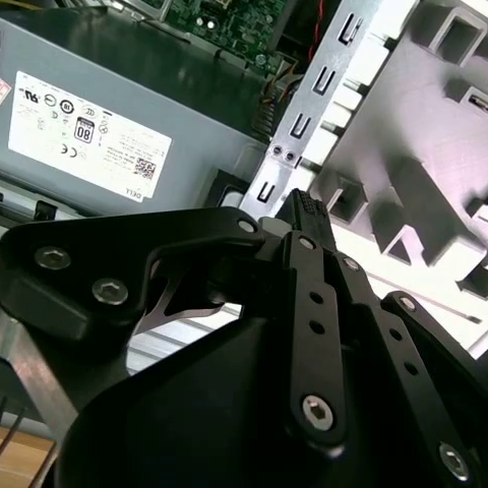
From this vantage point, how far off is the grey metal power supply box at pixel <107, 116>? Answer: It's roughly 199 mm from the lens.
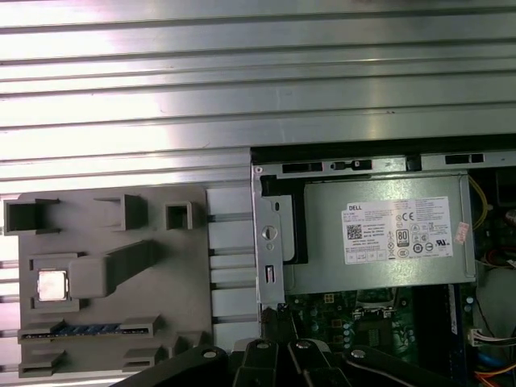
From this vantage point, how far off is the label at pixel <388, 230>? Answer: It's roughly 223 mm from the lens.
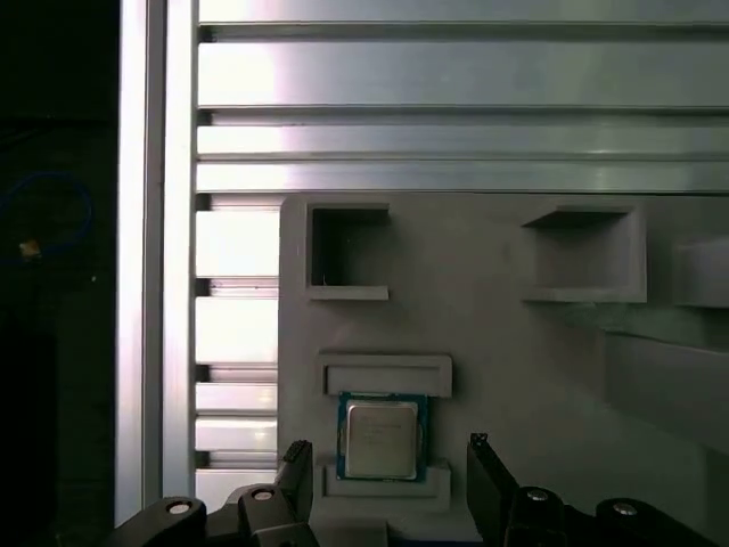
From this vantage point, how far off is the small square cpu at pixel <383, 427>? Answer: It's roughly 187 mm from the lens.
